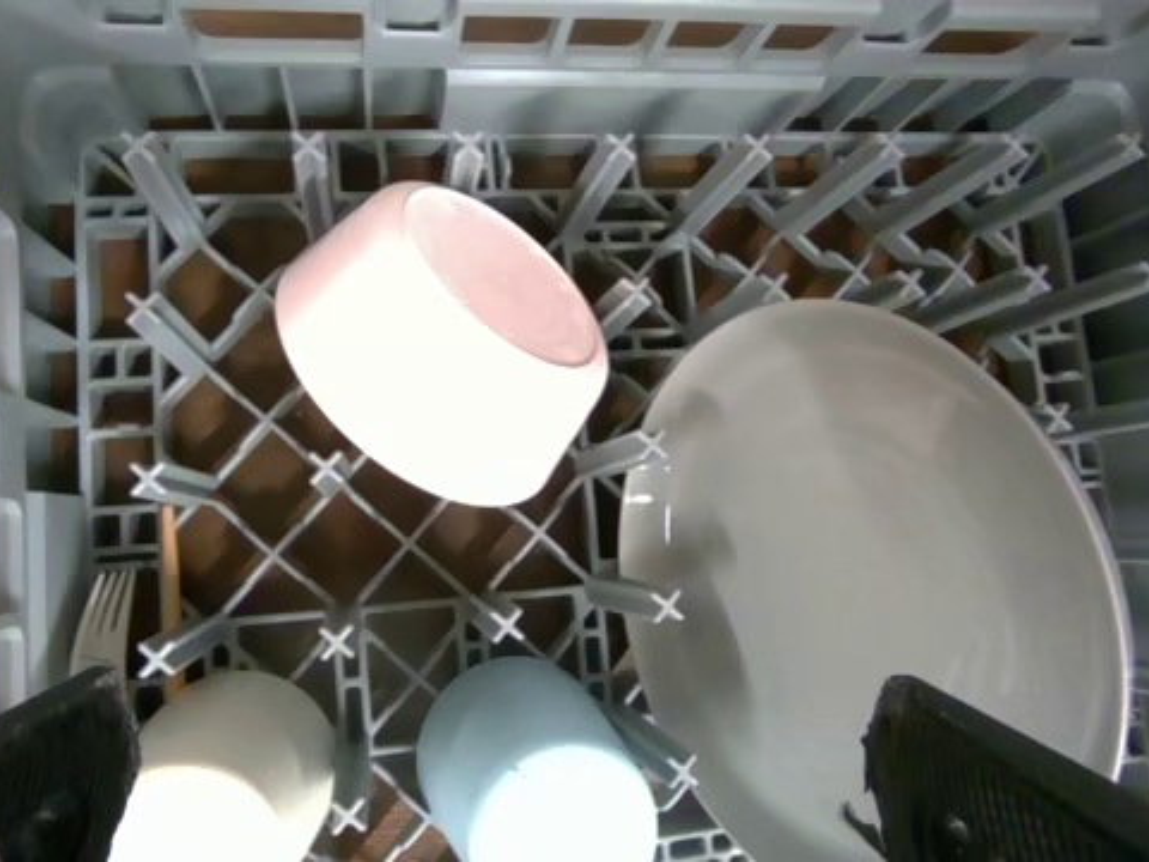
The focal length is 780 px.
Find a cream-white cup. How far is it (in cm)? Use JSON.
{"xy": [441, 336], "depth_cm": 23.0}
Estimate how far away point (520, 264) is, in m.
0.260
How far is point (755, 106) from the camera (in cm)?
32.4
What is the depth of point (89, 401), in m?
0.303
